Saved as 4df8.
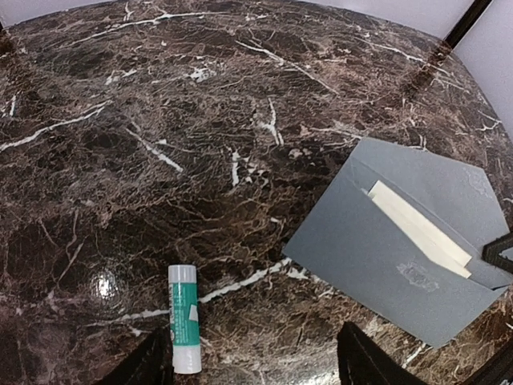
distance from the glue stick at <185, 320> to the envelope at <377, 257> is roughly 18 centimeters
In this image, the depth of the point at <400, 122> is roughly 36 centimeters.
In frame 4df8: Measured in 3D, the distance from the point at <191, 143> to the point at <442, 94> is 48 centimeters.
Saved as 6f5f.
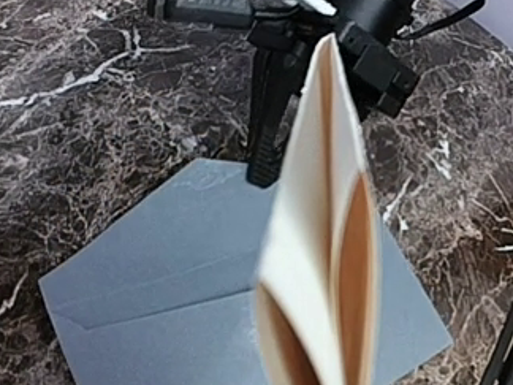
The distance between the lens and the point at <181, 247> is 30 centimeters.
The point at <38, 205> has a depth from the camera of 29 centimeters.
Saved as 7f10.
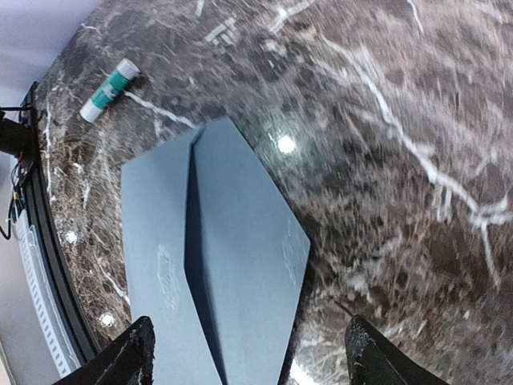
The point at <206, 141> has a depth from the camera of 22 centimeters.
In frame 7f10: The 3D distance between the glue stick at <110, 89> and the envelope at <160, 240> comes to 20 centimeters.
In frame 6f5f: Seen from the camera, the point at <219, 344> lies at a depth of 28 centimeters.
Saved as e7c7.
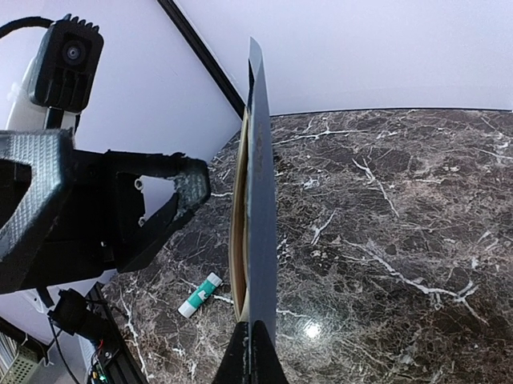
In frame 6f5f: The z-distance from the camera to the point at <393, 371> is 30 centimeters.
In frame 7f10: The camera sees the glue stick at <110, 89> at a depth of 28 centimeters.
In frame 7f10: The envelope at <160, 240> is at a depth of 22 centimeters.
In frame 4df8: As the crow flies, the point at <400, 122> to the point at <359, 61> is 13 centimeters.
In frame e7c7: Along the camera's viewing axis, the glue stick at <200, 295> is 42 centimeters out.
